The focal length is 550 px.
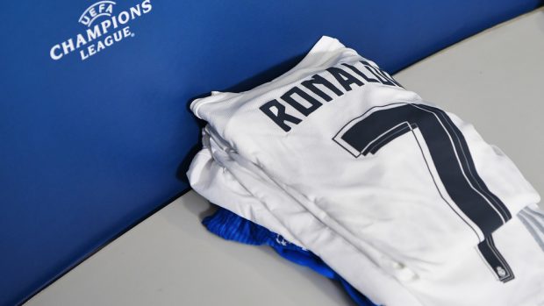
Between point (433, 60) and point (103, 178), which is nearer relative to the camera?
point (103, 178)

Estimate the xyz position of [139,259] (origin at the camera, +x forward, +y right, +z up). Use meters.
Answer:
(0.85, -0.21, -0.16)

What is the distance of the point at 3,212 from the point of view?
771 millimetres

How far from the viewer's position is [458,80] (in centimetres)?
115

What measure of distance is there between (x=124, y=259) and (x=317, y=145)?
13.7 inches

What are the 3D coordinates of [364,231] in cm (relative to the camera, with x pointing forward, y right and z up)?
(72, 12, -10)

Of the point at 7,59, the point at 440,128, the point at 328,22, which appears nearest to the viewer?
the point at 7,59

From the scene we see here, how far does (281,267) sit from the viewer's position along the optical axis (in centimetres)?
83

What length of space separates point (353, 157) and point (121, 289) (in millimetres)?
390

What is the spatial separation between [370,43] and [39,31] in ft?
2.22

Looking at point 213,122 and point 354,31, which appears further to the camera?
point 354,31

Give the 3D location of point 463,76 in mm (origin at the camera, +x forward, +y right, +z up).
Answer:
(1156, 402, 160)

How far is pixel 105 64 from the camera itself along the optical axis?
76 cm

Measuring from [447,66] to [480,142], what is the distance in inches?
15.8

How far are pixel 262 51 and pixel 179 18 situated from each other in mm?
195

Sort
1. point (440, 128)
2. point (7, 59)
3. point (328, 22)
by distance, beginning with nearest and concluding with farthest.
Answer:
1. point (7, 59)
2. point (440, 128)
3. point (328, 22)

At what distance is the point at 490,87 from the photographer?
1130mm

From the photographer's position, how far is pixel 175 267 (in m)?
0.84

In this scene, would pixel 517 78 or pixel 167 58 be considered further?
pixel 517 78

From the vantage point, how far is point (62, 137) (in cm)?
78

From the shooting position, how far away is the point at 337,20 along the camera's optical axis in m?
1.04

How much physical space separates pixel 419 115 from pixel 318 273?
0.28 m

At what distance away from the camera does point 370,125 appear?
802 mm
